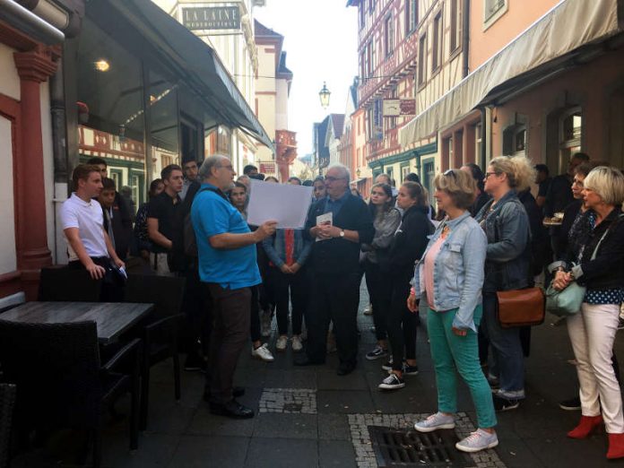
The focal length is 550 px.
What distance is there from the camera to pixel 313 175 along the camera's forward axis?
76.8 meters

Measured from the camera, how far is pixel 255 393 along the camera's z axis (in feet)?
14.2

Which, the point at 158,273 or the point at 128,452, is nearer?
the point at 128,452

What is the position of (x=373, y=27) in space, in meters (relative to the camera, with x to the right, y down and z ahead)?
(3.32, -11.18, 29.86)

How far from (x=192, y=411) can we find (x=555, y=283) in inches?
102

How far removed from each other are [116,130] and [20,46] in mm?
2928

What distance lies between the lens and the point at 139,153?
8.47m

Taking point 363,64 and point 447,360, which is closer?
point 447,360

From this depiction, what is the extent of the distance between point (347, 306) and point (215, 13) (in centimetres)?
709

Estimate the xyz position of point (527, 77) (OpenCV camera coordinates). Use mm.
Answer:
(3304, -2397, 8461)

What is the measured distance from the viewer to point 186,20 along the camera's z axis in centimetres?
985

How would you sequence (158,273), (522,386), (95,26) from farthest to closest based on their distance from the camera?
1. (95,26)
2. (158,273)
3. (522,386)

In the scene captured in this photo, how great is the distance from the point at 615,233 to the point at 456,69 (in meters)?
12.4

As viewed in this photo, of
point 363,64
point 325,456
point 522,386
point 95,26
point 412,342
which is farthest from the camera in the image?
point 363,64

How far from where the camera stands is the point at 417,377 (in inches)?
185

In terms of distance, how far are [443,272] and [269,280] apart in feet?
8.87

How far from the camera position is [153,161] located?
360 inches

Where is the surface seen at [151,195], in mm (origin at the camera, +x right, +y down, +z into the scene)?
(-1843, -447, 6324)

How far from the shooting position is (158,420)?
3.75 metres

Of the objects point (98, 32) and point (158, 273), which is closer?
point (158, 273)

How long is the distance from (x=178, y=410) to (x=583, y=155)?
5.59 metres

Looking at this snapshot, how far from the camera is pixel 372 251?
5148 millimetres

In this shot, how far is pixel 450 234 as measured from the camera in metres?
3.37
